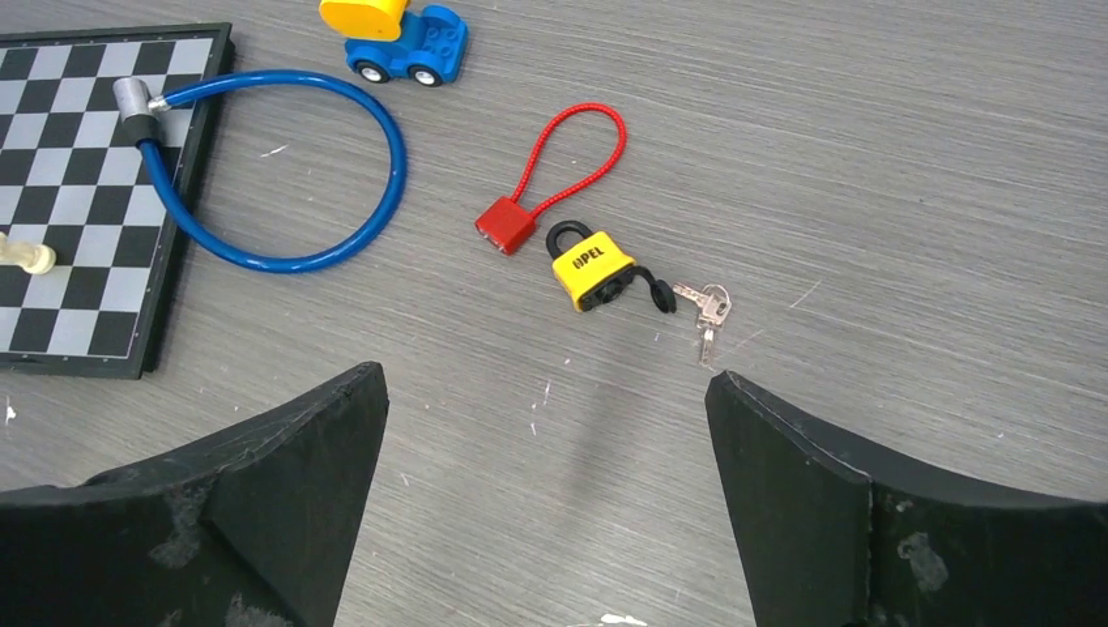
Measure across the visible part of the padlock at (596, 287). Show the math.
Physical size ≈ 4.9 cm
Endpoints: (578, 310), (625, 254)
Apparent size = sqrt((625 - 578)^2 + (310 - 254)^2) = 73 px
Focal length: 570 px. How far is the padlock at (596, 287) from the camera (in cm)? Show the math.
Depth = focal length * physical size / apparent size = 570 * 4.9 / 73 = 38.3 cm
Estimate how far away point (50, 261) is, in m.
0.447
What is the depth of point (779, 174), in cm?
40.5
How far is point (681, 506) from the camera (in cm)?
35.7
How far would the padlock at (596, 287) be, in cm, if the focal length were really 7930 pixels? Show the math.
Depth = focal length * physical size / apparent size = 7930 * 4.9 / 73 = 532.3 cm
